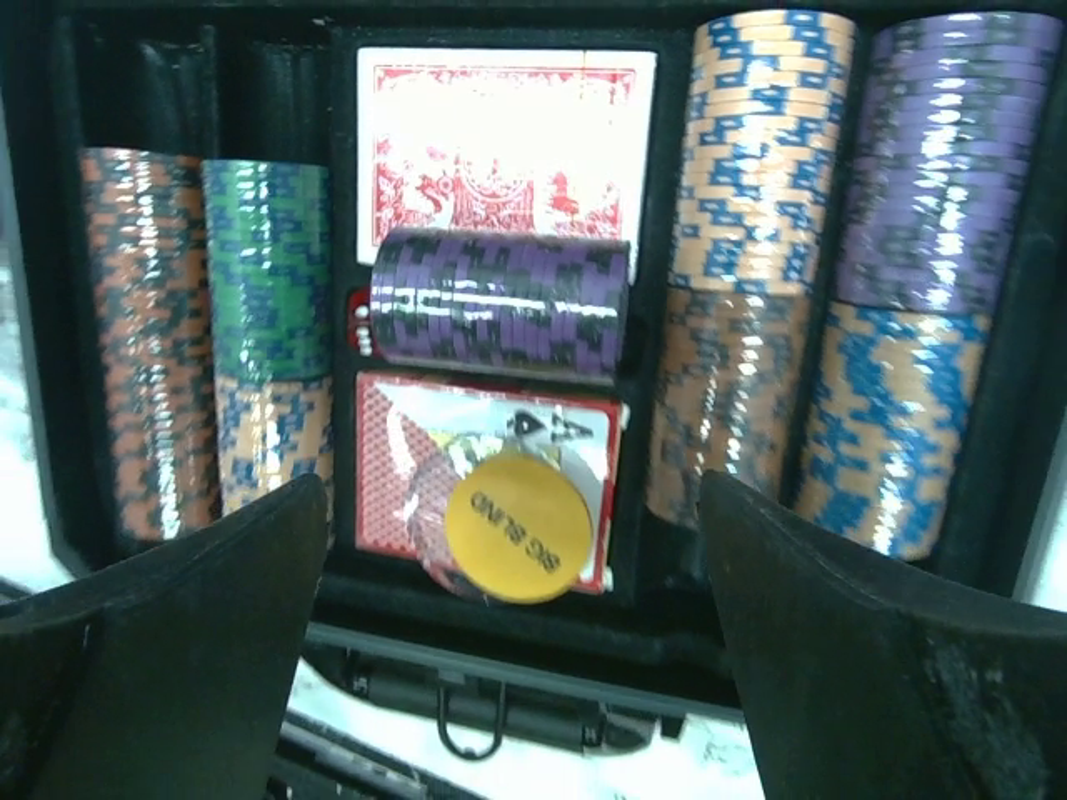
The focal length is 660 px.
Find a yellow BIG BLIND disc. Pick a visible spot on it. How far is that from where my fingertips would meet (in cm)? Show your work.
Where the fingertips would meet: pixel (513, 490), depth: about 14.9 cm
Yellow BIG BLIND disc: pixel (517, 517), depth: about 20.6 cm
Forward = object depth - fingertip depth = 20.6 - 14.9 = 5.7 cm
Right of the fingertips: about -0.1 cm
Down from the fingertips: about 1.6 cm
Straight-line distance = sqrt(forward^2 + right^2 + down^2) = sqrt(5.7^2 + (-0.1)^2 + 1.6^2) = 5.9 cm
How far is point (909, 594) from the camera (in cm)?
7.8
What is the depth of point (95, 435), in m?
0.240
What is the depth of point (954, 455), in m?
0.174
